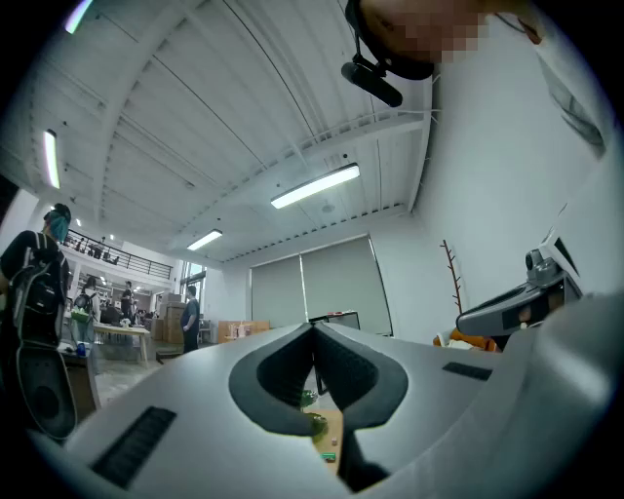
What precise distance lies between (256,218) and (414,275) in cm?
327.2

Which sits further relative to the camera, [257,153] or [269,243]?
[269,243]

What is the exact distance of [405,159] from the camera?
1770mm

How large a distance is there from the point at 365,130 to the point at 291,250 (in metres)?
2.948

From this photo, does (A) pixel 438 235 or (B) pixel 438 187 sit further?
(A) pixel 438 235

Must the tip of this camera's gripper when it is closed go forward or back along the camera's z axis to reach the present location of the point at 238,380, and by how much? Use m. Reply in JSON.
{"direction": "back", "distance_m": 0.065}

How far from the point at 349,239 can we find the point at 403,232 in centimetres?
117.8

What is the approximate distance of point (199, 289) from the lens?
476.5 centimetres

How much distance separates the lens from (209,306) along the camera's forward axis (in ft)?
14.240

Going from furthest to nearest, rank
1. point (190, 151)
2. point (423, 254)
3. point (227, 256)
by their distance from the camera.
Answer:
1. point (227, 256)
2. point (423, 254)
3. point (190, 151)

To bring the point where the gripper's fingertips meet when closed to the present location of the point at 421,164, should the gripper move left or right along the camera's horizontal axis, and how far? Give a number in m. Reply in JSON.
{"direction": "right", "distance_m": 1.562}

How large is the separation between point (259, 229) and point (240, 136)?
6.576 feet

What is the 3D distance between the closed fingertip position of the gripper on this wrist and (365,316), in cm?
320.4

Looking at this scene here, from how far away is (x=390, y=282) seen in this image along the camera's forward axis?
267.8 cm

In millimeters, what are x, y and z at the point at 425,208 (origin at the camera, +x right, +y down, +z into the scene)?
(2116, -803, 2275)

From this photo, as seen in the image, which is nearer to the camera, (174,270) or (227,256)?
(227,256)

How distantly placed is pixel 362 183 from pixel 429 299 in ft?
8.049

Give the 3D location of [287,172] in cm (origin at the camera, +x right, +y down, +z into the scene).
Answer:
(-29.6, -98.8, 169.3)

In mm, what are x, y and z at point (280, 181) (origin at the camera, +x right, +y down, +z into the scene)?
(-447, -1017, 2012)

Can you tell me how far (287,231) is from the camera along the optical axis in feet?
11.001

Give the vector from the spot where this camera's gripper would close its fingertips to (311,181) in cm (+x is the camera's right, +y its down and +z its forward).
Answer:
(-0.2, -88.3, 154.9)

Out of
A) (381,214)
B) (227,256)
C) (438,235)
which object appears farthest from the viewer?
(227,256)

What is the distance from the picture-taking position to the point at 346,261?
3.307 m

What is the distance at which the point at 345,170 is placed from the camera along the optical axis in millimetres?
1519

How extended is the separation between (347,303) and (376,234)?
5.327 feet

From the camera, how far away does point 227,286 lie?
4275 mm

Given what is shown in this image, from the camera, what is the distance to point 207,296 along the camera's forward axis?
452.2 centimetres
